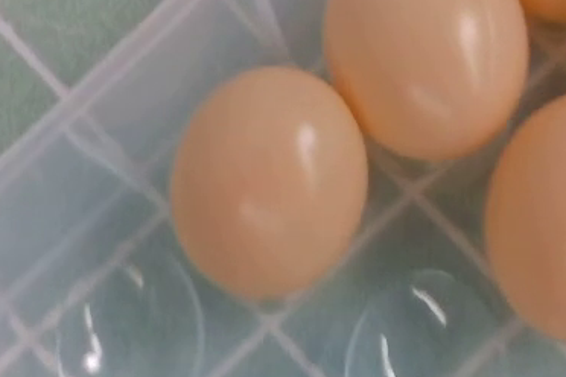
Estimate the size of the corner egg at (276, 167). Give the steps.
True span ≈ 4.7 cm
Endpoints: (219, 283), (321, 79)
Span in the image = √((321 - 219)² + (283 - 79)²) = 228 px
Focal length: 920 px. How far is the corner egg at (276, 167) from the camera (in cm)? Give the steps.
Distance = focal length · true span / span in the image = 920 · 4.7 / 228 = 19.0 cm
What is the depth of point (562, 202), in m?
0.169
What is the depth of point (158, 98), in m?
0.235
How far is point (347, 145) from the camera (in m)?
0.185
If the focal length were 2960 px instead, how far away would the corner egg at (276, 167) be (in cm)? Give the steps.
Distance = focal length · true span / span in the image = 2960 · 4.7 / 228 = 61.0 cm
